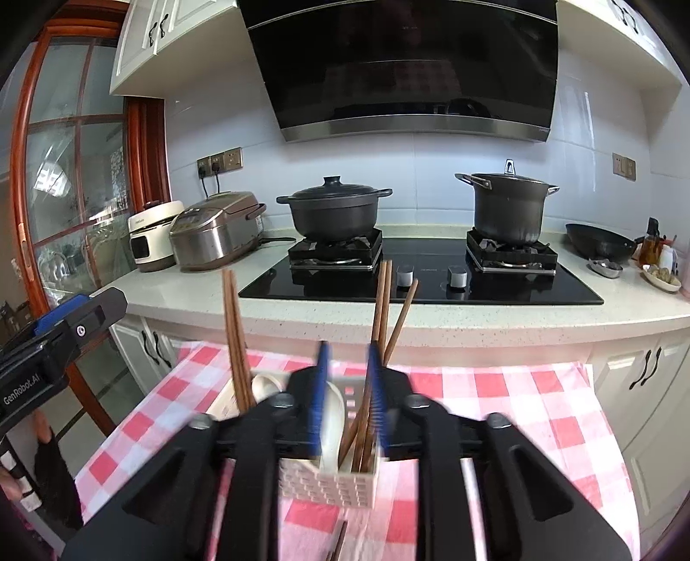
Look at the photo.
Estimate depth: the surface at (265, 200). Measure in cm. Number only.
100.8
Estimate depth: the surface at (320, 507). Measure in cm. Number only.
22.3
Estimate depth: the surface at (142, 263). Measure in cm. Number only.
80.1
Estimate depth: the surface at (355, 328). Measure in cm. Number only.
41.9
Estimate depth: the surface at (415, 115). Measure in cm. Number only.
67.3
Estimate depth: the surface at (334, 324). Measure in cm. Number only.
42.6
